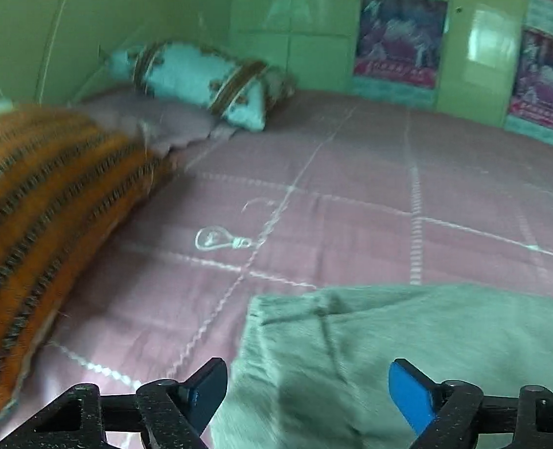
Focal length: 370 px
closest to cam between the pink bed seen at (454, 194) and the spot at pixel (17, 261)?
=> Looks like the spot at pixel (17, 261).
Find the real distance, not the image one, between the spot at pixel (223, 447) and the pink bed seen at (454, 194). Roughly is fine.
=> About 17 in apart.
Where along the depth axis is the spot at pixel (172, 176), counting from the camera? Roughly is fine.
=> Around 19 in.
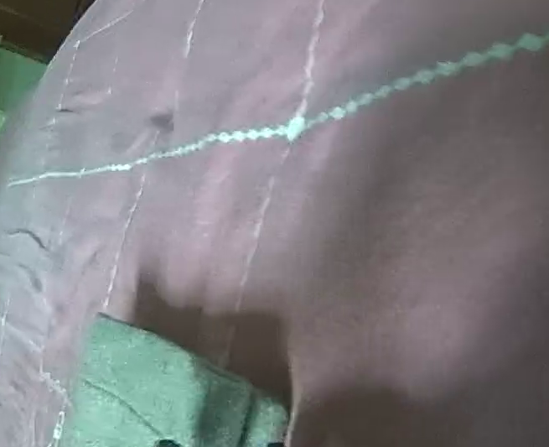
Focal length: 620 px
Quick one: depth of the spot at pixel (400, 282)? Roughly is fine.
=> That's 6 in.
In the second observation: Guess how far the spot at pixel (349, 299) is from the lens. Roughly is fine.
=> The spot at pixel (349, 299) sits about 6 in away.
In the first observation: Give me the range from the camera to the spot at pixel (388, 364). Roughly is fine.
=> 8 in or so.
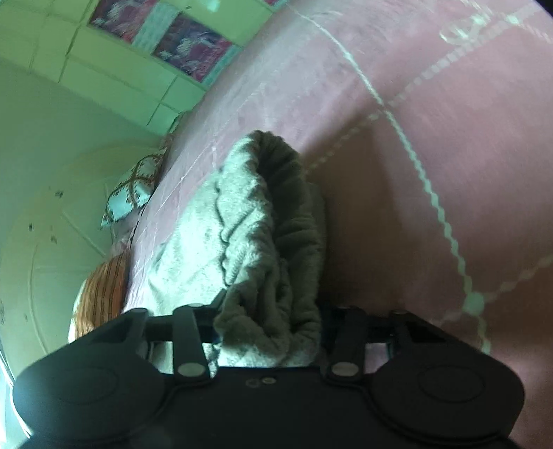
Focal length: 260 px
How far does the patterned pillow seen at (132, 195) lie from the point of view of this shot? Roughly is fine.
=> 40 in or so.
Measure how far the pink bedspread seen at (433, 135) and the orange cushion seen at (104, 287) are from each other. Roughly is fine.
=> Estimated: 37 in.
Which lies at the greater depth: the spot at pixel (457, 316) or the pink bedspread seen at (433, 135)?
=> The farther one is the pink bedspread seen at (433, 135).
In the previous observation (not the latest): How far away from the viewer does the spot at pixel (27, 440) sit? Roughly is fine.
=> 15 in or so.
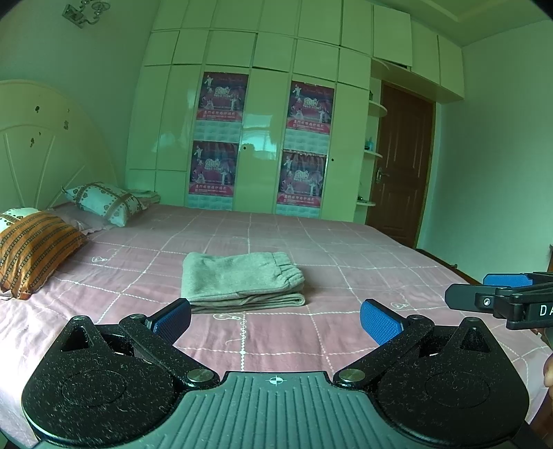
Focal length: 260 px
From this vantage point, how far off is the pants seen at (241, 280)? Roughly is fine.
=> Roughly 25 in.
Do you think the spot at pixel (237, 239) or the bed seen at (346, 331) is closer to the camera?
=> The bed seen at (346, 331) is nearer.
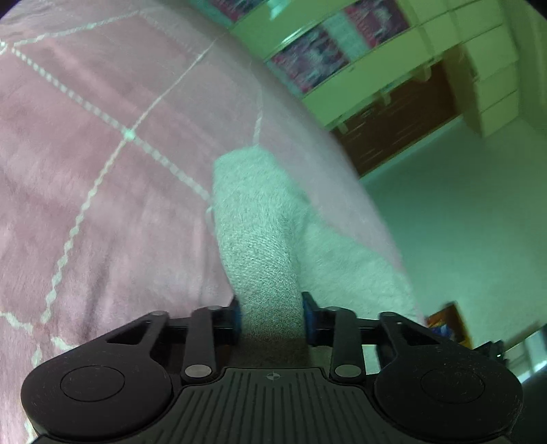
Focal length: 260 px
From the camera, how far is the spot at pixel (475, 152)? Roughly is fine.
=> The camera is 85 in from the spot at pixel (475, 152).
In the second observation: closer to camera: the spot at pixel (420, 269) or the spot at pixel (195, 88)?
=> The spot at pixel (420, 269).
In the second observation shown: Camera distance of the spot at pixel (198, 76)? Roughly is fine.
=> 12 in or so.
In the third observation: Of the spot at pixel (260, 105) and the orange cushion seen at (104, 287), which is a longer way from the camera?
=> The orange cushion seen at (104, 287) is deeper.
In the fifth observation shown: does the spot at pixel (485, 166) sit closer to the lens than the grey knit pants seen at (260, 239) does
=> No.
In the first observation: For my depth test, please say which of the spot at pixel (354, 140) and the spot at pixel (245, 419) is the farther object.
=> The spot at pixel (354, 140), it's more distant.
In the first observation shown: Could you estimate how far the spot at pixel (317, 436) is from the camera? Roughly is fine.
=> About 6 in from the camera.
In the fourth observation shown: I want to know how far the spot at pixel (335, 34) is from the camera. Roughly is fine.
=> 71 in.
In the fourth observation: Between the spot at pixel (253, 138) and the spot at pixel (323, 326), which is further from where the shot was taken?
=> The spot at pixel (253, 138) is further away.
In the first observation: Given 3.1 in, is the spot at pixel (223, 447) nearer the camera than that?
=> No.
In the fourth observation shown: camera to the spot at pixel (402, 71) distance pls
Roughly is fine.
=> Approximately 80 in.
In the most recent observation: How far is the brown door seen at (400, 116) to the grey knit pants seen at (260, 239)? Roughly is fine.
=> My estimate is 117 in.
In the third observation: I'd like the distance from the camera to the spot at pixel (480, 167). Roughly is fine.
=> Looks like 4 in.
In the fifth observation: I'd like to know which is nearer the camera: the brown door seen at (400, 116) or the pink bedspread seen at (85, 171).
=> The pink bedspread is closest.
